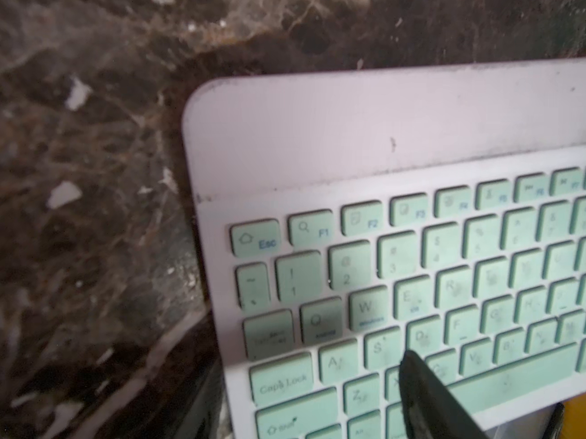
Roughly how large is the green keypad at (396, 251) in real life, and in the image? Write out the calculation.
True size ~ 1.4 cm
Edge pixels: (394, 234), (400, 276)
Size in the image = sqrt((400 - 394)**2 + (276 - 234)**2) = 42 px
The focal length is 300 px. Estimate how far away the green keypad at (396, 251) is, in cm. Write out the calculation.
Depth = focal length * true size / size in the image = 300 * 1.4 / 42 = 10.0 cm
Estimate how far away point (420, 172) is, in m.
0.093
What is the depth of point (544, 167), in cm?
10.7
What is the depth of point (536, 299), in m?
0.118
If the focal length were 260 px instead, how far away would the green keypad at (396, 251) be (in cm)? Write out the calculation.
Depth = focal length * true size / size in the image = 260 * 1.4 / 42 = 8.7 cm
